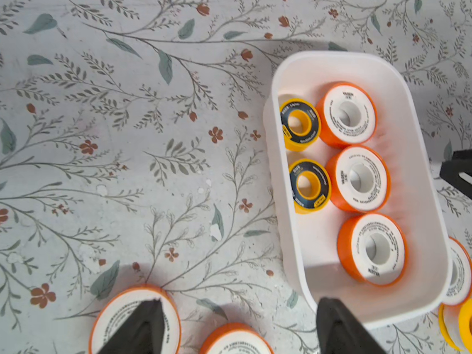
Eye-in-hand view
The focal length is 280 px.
In the wrist view, the vertical jog that puts the tool tip in line with the floral cloth located at (80, 43) is 5.5 cm up.
To be in line with the floral cloth located at (80, 43), the fingertips should slide 17.4 cm to the left.
The shallow white plastic storage box located at (309, 71) lies to the gripper's right.
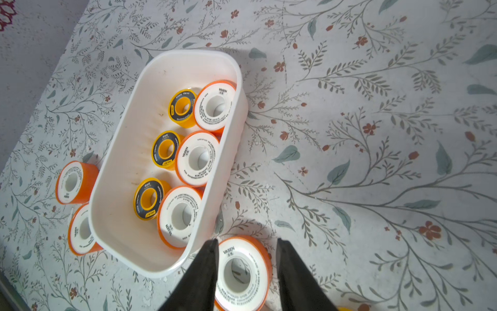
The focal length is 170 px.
In the wrist view, the vertical jog that puts the tool tip in line with the shallow white plastic storage tub located at (180, 69) is 7.4 cm up.
To be in line with the shallow white plastic storage tub located at (180, 69), the fingertips should slide 10.4 cm to the left.
The roll located at (78, 175) lies to the gripper's left.
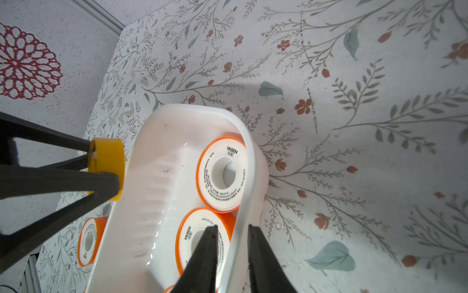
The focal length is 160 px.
To be in line with the roll located at (221, 167), the fingertips should slide 1.2 cm to the left.
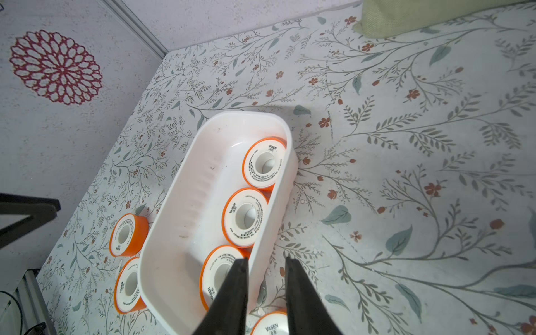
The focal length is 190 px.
To be in line with the roll located at (263, 159), the fingertips should slide 0.5 cm to the left.
